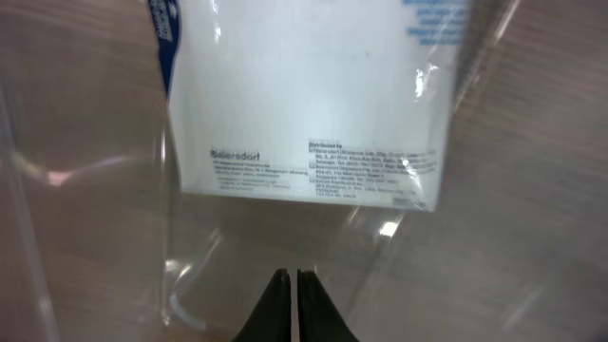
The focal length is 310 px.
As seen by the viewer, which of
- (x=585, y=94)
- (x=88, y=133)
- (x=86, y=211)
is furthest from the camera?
(x=86, y=211)

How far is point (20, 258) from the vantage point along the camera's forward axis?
7.14 inches

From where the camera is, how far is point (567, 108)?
0.122 metres

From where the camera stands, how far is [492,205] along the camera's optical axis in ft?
0.472

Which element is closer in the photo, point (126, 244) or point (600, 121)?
point (600, 121)

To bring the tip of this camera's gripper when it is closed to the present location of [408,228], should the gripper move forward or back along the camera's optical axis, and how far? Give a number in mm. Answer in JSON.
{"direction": "forward", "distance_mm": 58}

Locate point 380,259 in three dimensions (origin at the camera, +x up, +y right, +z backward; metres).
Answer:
(-0.047, 0.042, -0.162)

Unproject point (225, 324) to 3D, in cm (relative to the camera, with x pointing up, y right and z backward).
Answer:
(-9.8, -4.8, -19.4)

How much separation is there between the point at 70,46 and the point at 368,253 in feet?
0.537

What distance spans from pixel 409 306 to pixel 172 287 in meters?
0.140

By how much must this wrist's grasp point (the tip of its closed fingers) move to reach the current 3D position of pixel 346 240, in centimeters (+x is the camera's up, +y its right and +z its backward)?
(-0.2, 2.3, -6.3)

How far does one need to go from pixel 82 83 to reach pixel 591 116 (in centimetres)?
21.1

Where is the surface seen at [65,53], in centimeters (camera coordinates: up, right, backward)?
(4.8, -9.7, -12.6)

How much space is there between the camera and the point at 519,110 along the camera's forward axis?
12.4cm

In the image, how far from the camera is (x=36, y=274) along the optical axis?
186mm

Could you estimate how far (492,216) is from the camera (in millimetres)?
147

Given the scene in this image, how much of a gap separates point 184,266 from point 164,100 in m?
0.095

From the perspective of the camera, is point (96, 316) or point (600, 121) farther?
point (96, 316)

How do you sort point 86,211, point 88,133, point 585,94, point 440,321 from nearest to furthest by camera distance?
point 585,94
point 88,133
point 86,211
point 440,321

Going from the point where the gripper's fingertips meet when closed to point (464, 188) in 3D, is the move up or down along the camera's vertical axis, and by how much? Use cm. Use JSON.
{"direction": "up", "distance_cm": 2.6}

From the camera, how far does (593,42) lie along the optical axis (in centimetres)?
11.1

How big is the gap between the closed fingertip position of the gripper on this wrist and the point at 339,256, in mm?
72

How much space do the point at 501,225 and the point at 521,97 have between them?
0.063 metres

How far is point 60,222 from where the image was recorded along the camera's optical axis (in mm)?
167

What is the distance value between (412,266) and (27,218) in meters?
0.211

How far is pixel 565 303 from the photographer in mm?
168
